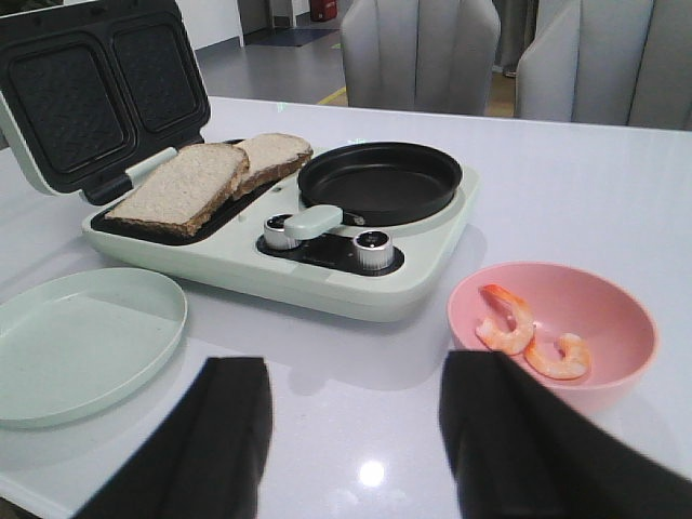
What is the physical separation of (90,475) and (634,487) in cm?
36.7

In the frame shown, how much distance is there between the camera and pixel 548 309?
41.0 cm

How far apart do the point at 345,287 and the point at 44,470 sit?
23.7cm

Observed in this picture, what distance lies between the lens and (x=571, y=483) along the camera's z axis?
0.232ft

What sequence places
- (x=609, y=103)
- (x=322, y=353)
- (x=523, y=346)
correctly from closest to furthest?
(x=523, y=346) < (x=322, y=353) < (x=609, y=103)

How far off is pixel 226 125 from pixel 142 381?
62.3 centimetres

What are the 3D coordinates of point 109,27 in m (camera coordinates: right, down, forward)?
(-0.244, -0.230, 0.563)

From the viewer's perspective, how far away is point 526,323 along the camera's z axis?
0.40 m

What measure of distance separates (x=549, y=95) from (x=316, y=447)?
3.539ft

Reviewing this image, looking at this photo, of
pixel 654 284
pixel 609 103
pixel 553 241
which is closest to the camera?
pixel 654 284

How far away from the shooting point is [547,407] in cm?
8.4

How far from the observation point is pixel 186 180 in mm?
544

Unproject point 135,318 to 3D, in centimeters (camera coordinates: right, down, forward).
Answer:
(-18.5, 6.4, 47.7)

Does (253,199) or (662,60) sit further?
(662,60)

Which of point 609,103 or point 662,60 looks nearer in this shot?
point 662,60

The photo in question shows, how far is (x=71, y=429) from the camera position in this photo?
38.2 cm

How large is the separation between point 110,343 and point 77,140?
21.8cm

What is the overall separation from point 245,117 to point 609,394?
2.629ft

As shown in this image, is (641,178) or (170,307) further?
(641,178)

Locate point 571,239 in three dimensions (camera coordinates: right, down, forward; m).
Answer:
(0.235, -0.008, 0.552)

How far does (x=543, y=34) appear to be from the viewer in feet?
3.85

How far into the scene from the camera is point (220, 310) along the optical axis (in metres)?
0.48

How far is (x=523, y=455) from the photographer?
0.08m
